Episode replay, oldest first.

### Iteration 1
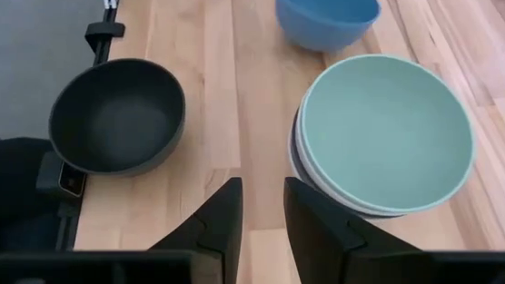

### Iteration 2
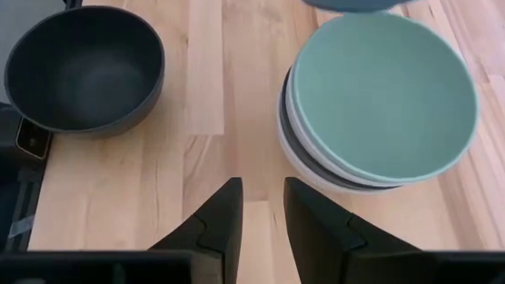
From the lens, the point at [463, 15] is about 46.2 cm away.

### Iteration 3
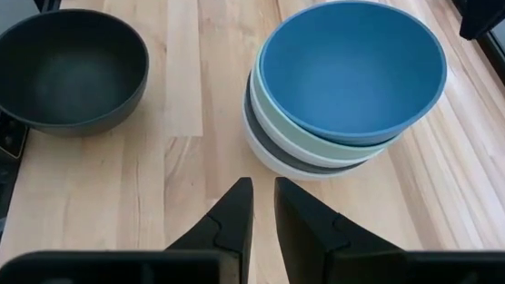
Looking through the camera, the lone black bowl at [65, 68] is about 32.8 cm away.
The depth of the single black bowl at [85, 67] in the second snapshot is 32.7 cm.
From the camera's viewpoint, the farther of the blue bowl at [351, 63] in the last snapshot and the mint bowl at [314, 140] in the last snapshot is the blue bowl.
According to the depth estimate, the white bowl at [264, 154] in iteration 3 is 28.8 cm from the camera.
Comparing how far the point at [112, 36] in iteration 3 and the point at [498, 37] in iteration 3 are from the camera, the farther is the point at [498, 37] in iteration 3.
